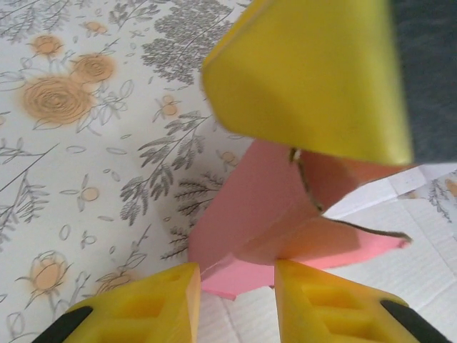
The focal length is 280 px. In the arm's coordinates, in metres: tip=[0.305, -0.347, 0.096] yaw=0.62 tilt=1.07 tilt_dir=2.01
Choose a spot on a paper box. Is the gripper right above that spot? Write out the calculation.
Paper box: at (264, 214)
Where the gripper would land: (236, 273)
Error right in the image ≈ 0.002 m
Error up in the image ≈ 0.012 m
Image right, in the arm's axes = (cos(yaw), sin(yaw)) = (cos(0.62), sin(0.62)) = (0.814, 0.581)
Image up, in the arm's axes = (-sin(yaw), cos(yaw)) = (-0.581, 0.814)
Move = error right × image right + error up × image up = 0.002 × (0.814, 0.581) + 0.012 × (-0.581, 0.814) = (-0.005, 0.011) m
Target = tip + move = (0.305, -0.347) + (-0.005, 0.011) = (0.300, -0.336) m
Distance to move = √((-0.005)² + 0.011²) = 0.012 m
Lined up (within 0.02 m)? 0.012 < 0.02, so yes
